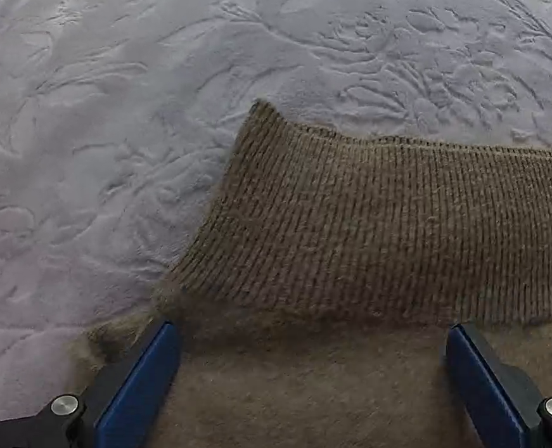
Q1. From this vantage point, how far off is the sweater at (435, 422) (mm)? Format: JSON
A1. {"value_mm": 99}

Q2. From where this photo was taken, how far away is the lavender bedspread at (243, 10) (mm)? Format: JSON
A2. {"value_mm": 200}

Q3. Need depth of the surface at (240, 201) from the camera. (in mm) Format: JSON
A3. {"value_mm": 133}

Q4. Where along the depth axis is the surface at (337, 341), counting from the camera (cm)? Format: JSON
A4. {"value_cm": 11.5}

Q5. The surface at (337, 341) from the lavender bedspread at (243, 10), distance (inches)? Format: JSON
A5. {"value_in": 7.2}

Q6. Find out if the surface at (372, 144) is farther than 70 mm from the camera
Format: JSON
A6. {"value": true}

